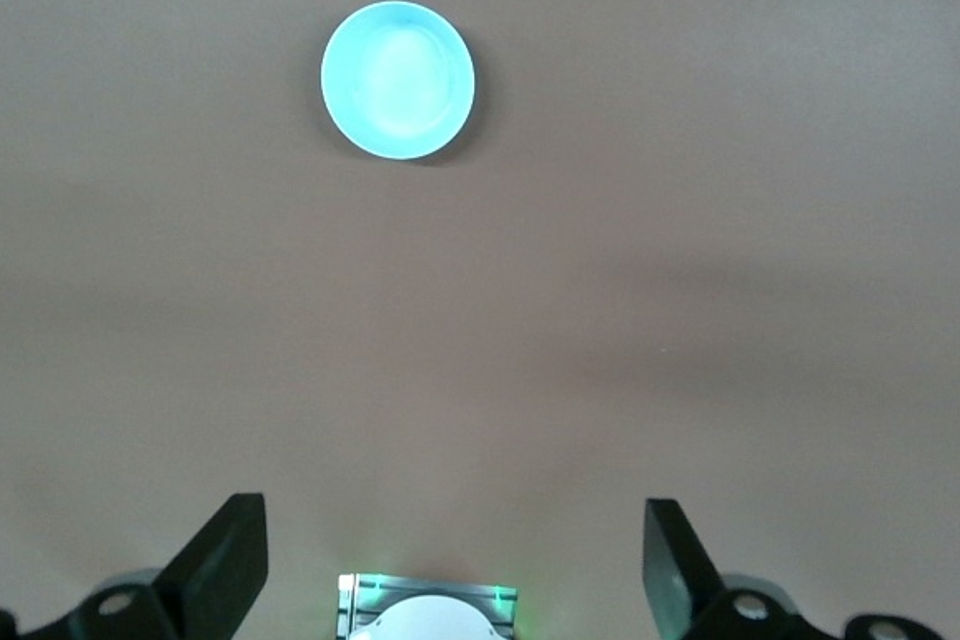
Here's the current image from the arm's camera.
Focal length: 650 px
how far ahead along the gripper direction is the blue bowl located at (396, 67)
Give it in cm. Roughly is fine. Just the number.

40

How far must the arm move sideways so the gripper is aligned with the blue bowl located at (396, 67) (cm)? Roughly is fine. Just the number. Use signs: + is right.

-7

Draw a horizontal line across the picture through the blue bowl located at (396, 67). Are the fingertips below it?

yes

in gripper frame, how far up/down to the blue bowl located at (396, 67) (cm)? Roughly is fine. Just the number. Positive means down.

-19

